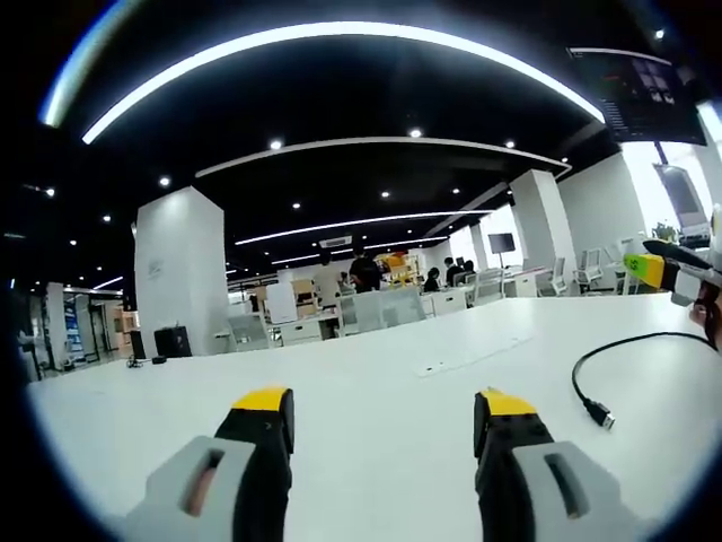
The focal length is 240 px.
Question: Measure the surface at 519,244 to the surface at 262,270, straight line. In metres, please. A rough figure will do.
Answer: 6.2m.

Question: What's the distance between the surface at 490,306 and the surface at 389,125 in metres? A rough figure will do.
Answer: 2.6m.

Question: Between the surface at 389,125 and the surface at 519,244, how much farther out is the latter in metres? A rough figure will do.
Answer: 2.5m.

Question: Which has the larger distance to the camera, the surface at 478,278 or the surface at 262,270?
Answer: The surface at 262,270.

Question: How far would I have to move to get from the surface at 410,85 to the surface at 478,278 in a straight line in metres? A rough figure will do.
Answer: 2.3m.

